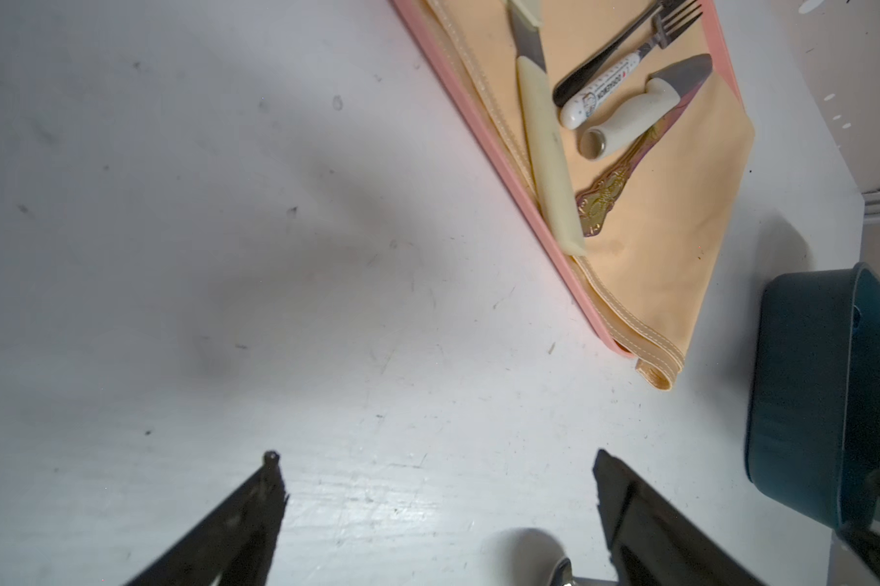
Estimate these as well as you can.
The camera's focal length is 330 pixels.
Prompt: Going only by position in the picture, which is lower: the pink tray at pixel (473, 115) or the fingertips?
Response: In the picture, the fingertips appear lower than the pink tray at pixel (473, 115).

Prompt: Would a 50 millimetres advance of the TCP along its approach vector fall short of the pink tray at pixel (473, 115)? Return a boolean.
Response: true

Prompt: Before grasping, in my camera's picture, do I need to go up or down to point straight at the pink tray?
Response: In the picture, up.

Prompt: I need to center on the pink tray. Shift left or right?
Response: Going by the photo, right.

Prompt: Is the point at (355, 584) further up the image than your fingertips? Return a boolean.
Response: False.

